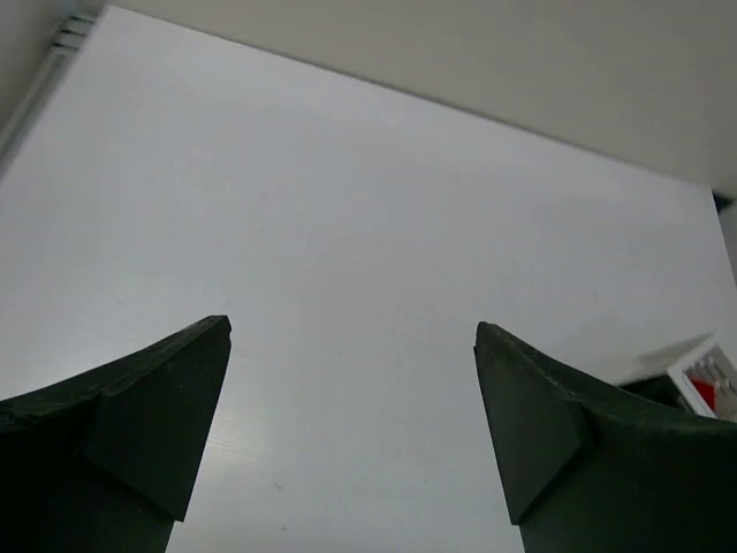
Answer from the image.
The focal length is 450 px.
Operator: Give the 3D distance separating the surface at 717,240 and the containers at pixel 666,369. Roughly is fine.
Robot: 45 cm.
Operator: What distance separates the containers at pixel 666,369 from the camera? Roughly is fine.
Robot: 50 cm.
Operator: Find the depth of the surface at 717,240. Roughly is fine.
Robot: 80 cm.
Operator: how far behind the surface at 538,467, depth-wise, is the surface at 579,61? Roughly is fine.
Robot: 55 cm.
Operator: Which one is more distant from the lens: the surface at 12,355 or the surface at 363,30?
Robot: The surface at 363,30.
Operator: Is the gap between the camera and the surface at 86,145 smaller than 90 cm?
Robot: Yes.
Operator: Please report the distance between the lens and the surface at 310,63. Roughly is fine.
Robot: 72 cm.
Operator: Find the distance between the surface at 538,467 and the surface at 12,355. Roughly is fine.
Robot: 54 cm.
